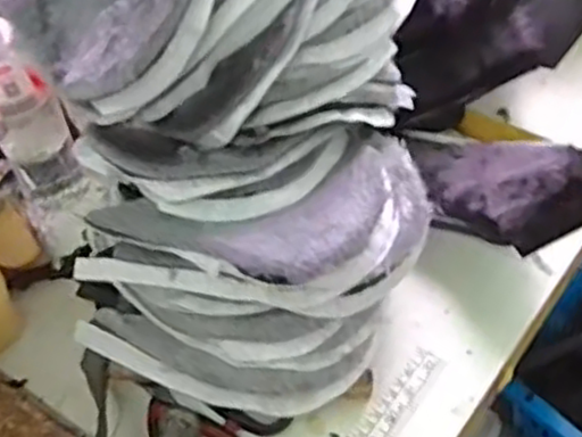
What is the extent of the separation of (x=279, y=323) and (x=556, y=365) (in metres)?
0.494

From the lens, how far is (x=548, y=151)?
61.2cm

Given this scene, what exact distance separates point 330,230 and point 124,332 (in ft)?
0.548

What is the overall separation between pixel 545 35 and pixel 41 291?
0.472 m

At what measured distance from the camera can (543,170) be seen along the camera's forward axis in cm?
59.7

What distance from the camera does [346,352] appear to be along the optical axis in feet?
1.820

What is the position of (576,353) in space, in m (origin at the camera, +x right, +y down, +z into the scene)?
(0.333, 0.156, 0.912)

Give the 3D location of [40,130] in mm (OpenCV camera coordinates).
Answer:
(-221, -78, 698)

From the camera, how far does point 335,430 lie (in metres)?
0.560

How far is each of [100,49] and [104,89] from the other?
0.037 metres

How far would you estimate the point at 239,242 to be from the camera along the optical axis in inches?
20.40

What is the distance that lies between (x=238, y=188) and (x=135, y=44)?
0.396 feet

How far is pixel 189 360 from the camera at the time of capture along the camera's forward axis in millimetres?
550

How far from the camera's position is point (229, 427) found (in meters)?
0.560

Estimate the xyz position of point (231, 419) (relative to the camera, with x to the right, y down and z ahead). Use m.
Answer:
(-0.042, 0.142, 0.560)

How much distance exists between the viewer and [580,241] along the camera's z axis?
63.9 centimetres

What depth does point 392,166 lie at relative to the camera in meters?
0.587
